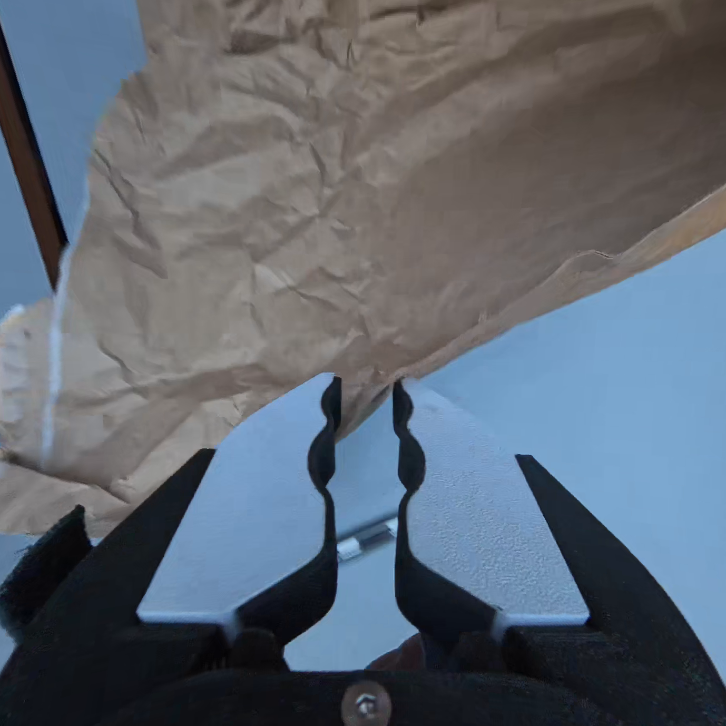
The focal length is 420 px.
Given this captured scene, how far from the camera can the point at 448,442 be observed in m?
0.095

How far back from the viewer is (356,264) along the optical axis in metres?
0.257

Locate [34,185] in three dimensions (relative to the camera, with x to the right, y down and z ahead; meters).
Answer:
(-0.225, -0.119, 0.317)

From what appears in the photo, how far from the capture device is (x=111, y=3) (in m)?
0.328

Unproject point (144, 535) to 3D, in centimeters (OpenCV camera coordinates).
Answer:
(-3.8, 3.1, 7.2)

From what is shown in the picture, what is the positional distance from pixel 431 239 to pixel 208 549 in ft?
0.663

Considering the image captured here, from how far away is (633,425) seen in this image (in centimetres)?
35.3

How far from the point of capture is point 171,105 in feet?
0.980

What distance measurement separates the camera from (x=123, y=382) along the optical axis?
248 mm

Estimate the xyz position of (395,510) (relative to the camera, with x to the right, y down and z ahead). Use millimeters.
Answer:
(28, 121, 330)

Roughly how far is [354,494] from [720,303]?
1.164 ft

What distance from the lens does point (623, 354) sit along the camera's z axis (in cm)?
35.6

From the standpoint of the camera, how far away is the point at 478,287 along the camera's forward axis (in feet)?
0.754

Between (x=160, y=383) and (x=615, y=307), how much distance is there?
13.82 inches

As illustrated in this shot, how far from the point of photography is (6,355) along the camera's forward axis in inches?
9.54
